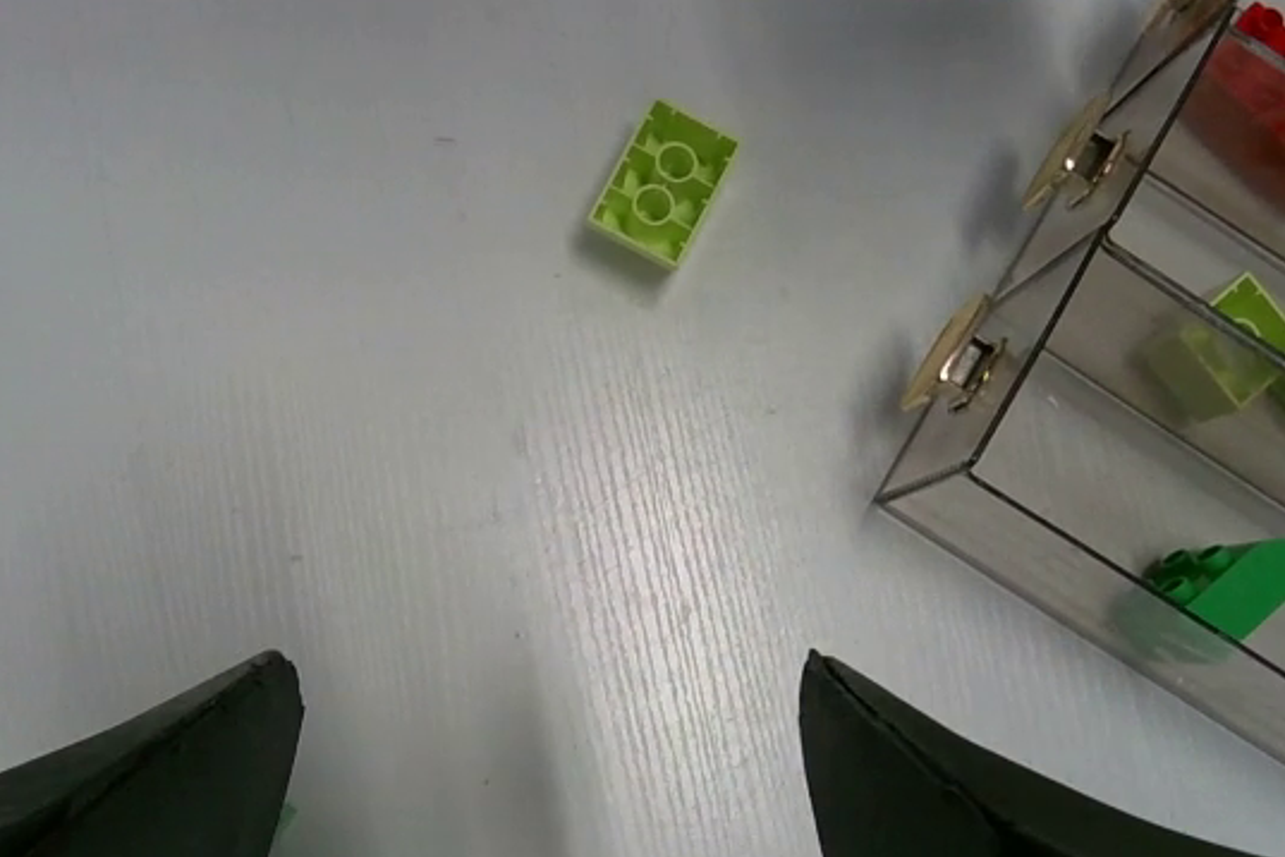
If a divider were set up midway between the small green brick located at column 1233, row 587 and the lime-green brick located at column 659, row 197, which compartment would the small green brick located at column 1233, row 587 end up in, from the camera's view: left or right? Right.
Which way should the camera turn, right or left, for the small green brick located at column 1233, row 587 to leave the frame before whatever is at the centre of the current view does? Left.
